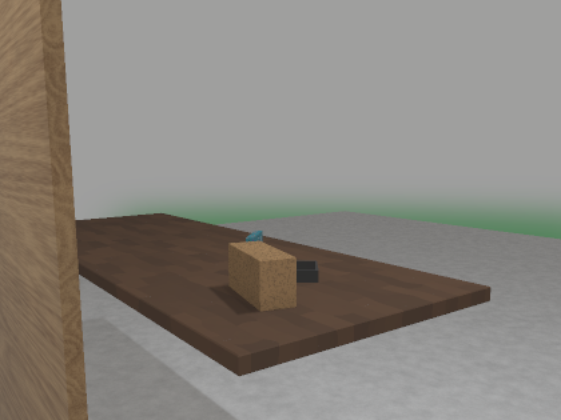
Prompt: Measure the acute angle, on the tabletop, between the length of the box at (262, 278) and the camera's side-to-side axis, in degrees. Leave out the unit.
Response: 67

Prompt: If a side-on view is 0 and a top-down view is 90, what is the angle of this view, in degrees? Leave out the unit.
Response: 7

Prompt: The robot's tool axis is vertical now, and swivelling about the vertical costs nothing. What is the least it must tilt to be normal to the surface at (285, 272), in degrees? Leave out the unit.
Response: 90

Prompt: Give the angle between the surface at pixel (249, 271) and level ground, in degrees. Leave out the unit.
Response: 90

